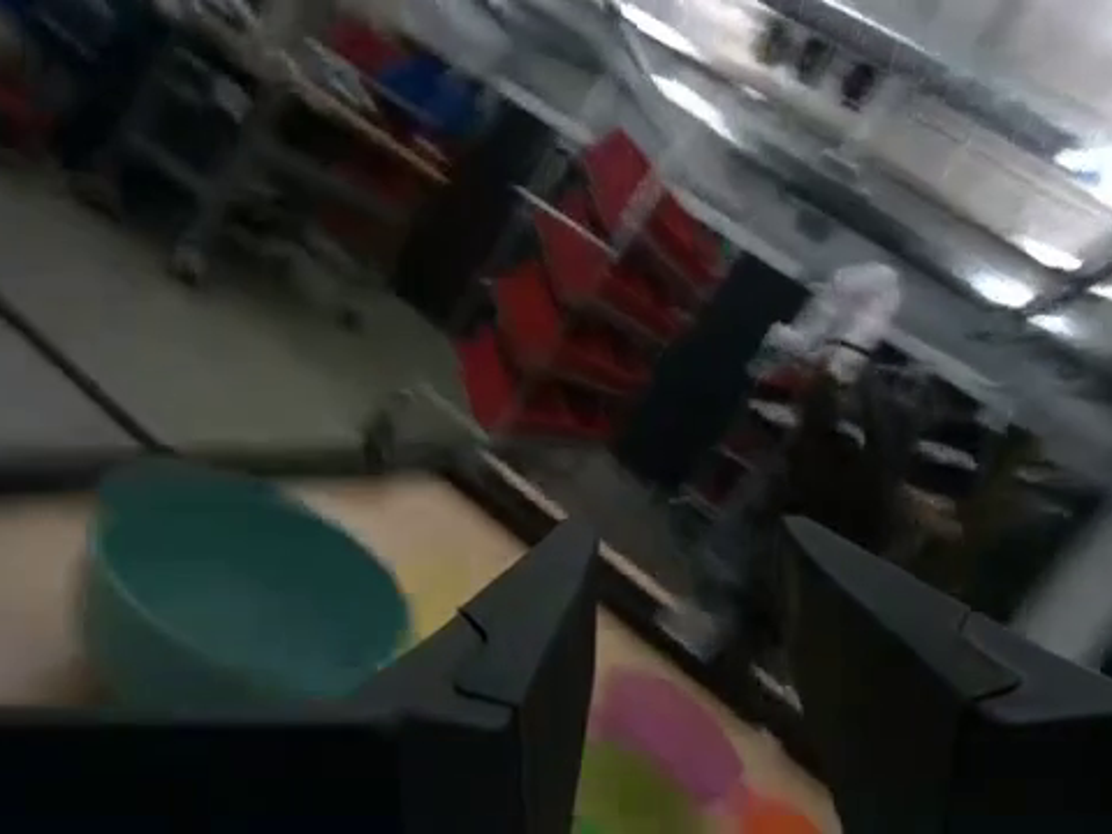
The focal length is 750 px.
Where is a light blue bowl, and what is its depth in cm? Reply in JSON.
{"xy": [244, 610], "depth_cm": 38.3}
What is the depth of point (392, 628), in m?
0.372
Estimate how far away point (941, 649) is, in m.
0.067
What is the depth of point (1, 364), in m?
1.865
